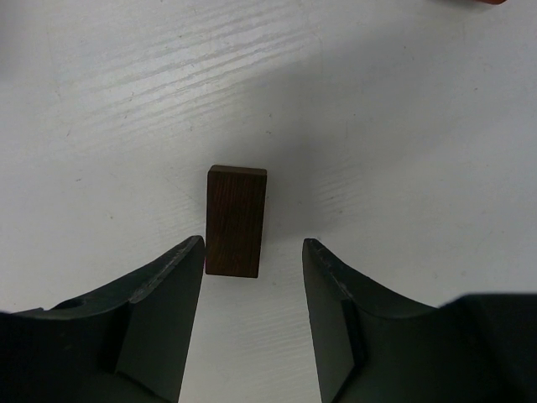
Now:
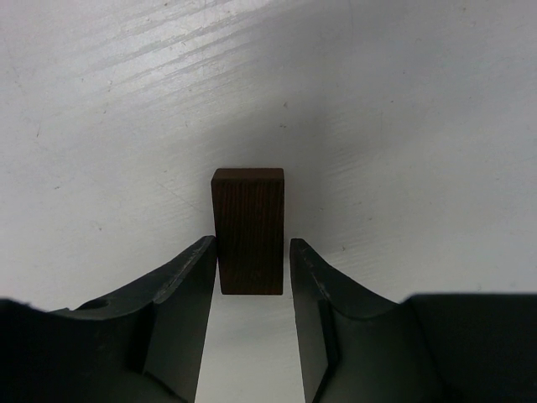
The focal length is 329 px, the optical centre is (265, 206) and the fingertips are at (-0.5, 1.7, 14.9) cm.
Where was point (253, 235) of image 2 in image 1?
[240, 220]
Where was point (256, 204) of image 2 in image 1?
[243, 193]
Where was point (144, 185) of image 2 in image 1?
[153, 178]
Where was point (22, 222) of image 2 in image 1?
[44, 210]
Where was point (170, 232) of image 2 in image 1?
[172, 222]
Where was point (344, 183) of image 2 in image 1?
[318, 181]
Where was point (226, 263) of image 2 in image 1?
[212, 245]
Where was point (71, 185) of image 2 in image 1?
[91, 178]
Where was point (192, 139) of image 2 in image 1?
[194, 141]
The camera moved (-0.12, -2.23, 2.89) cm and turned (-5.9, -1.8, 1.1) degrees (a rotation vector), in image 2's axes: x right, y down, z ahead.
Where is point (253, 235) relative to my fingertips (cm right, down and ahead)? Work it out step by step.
Same point in image 1: (240, 220)
Lens distortion: small
Corrected for the turn = (240, 220) rotated by (5.9, 1.8, -1.1) degrees = (250, 186)
Parallax in y = 186 - 235 = -49 px
Pixels from centre = 186 - 206 = -20 px
Depth = (focal length · move down - pixels from centre · move ahead) / parallax = (329 · (-2.23) - (-20) · 2.89) / (-49) = (-733.67 - (-57.8)) / (-49) = -675.87 / (-49) = 13.8 cm
Right of the camera = (x - centre x) · depth / focal length = (253 - 265) · 13.8 / 329 = -0.5 cm
Down from the camera = (y - centre y) · depth / focal length = (235 - 206) · 13.8 / 329 = 1.2 cm
From the fingertips = (right, down, depth) - fingertips = (-0.5, 1.2, 13.8) - (-0.5, 1.7, 14.9) = (0.0, -0.5, -1.1) cm
Between the fingers? maybe
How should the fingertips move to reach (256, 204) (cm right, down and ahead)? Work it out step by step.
Same point in image 1: (243, 193)
Lens distortion: small
Corrected for the turn = (243, 193) rotated by (5.9, 1.8, -1.1) degrees = (253, 159)
Parallax in y = 159 - 204 = -45 px
Pixels from centre = 159 - 206 = -47 px
Depth = (focal length · move down - pixels from centre · move ahead) / parallax = (329 · (-2.23) - (-47) · 2.89) / (-45) = (-733.67 - (-135.83)) / (-45) = -597.84 / (-45) = 13.3 cm
Right of the camera = (x - centre x) · depth / focal length = (256 - 265) · 13.3 / 329 = -0.4 cm
Down from the camera = (y - centre y) · depth / focal length = (204 - 206) · 13.3 / 329 = -0.1 cm
From the fingertips = (right, down, depth) - fingertips = (-0.4, -0.1, 13.3) - (-0.5, 1.7, 14.9) = (0.1, -1.8, -1.6) cm
Between the fingers? no
